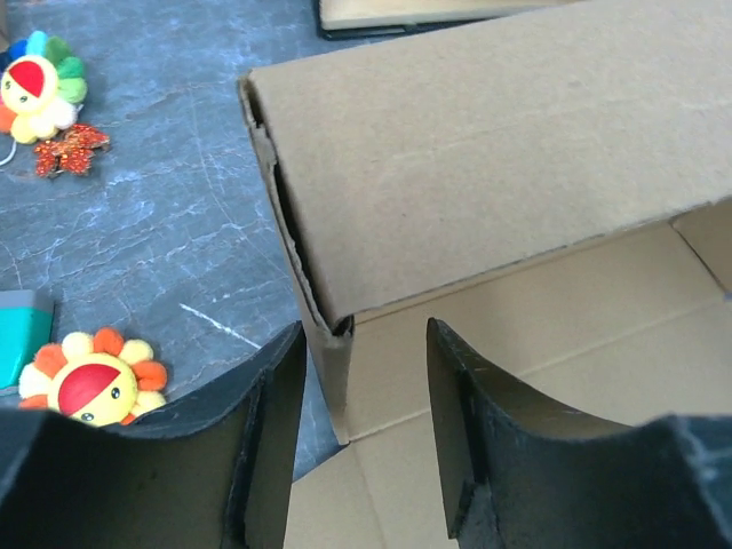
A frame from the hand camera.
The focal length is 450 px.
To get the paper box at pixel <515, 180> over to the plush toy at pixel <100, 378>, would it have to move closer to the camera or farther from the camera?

farther

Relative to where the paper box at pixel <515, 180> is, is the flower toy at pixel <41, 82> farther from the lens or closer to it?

farther

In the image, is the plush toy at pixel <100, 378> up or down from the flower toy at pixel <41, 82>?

down

